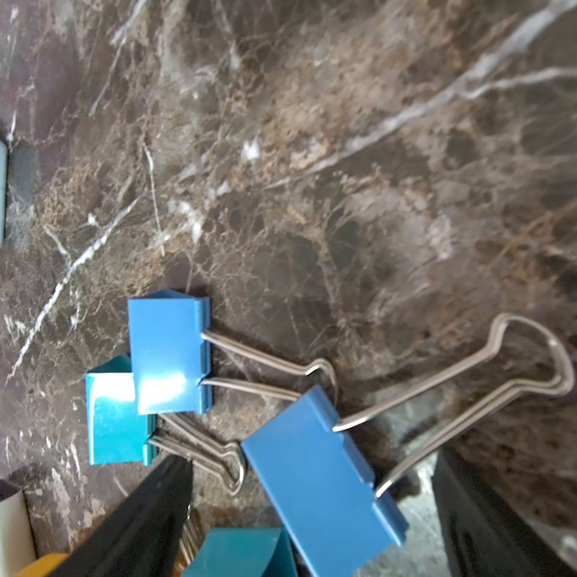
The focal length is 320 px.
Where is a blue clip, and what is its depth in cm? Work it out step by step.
Pixel: (168, 317)
Edge pixels: (131, 353), (209, 351)
Size in pixels = √((209 − 131)² + (353 − 351)²) = 78 px
Actual size ≈ 3.4 cm
Distance from the camera = focal length × actual size / size in pixels = 320 × 3.4 / 78 = 13.9 cm
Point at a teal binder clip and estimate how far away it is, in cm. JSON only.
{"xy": [238, 551], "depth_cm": 14.3}
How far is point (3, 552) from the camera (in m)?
0.298
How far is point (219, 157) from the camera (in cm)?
13.4
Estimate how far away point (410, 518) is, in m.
0.110
